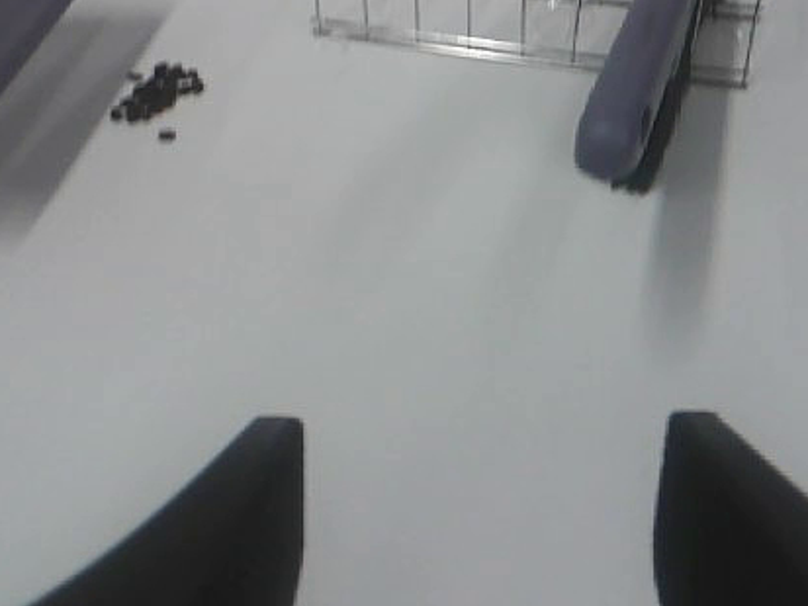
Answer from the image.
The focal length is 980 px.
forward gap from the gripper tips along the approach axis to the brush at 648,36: 36 centimeters
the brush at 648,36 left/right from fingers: right: 9 centimeters
